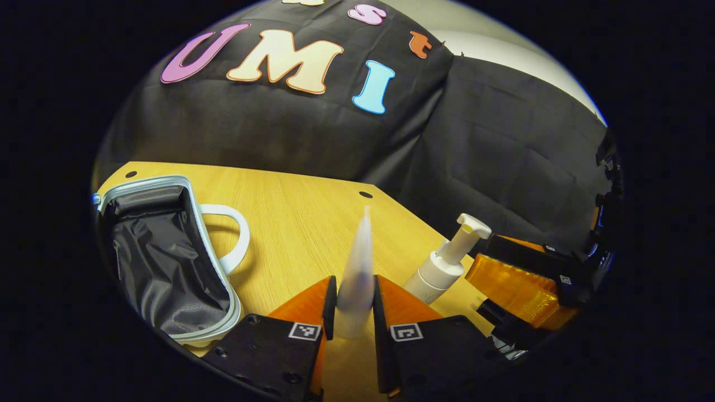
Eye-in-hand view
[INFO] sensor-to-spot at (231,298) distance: 10.3 cm.
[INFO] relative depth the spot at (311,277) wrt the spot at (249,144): -24.4 cm.
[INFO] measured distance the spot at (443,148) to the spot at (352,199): 58.4 cm.
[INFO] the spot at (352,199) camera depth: 57.7 cm.
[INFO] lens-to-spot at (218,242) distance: 20.4 cm.
